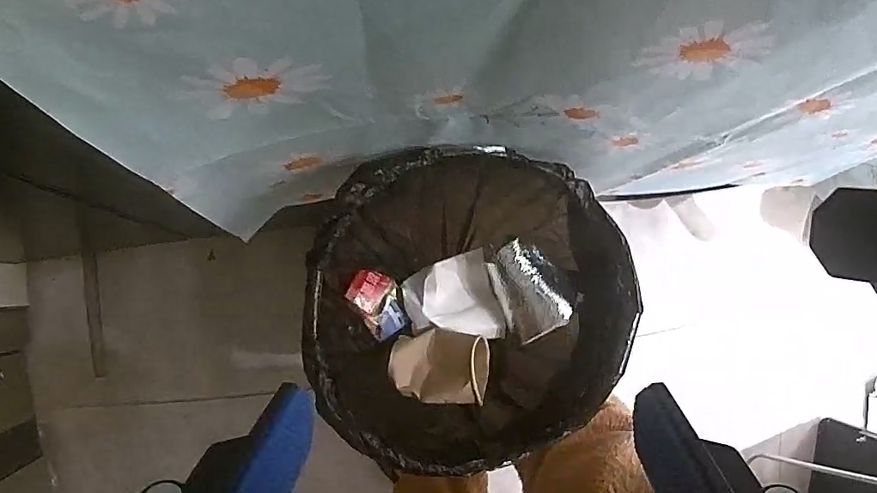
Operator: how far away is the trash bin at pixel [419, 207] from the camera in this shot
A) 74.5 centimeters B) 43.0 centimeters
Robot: B)
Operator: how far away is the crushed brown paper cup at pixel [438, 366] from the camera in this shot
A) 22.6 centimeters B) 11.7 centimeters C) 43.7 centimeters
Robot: C)
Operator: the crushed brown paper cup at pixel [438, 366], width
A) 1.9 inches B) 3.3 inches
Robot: B)
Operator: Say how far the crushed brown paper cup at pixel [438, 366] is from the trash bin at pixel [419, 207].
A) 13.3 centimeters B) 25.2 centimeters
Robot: A)
